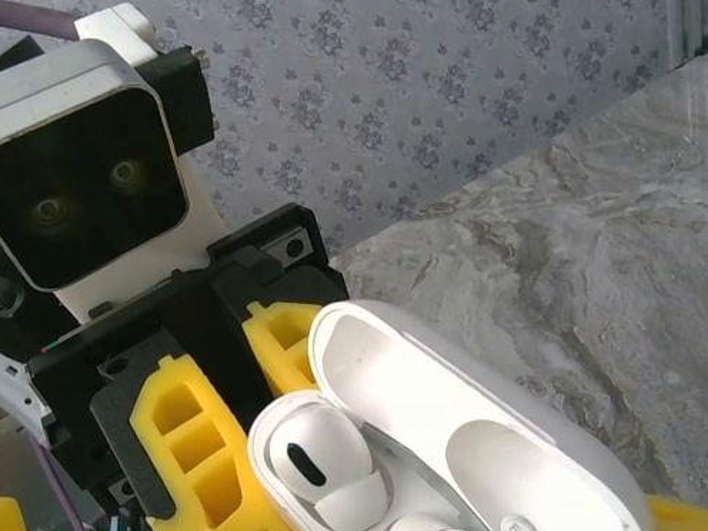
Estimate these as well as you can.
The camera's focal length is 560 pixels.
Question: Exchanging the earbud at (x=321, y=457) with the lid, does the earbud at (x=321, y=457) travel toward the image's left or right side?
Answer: Right

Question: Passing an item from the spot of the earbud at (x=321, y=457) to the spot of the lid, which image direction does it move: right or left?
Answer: Right

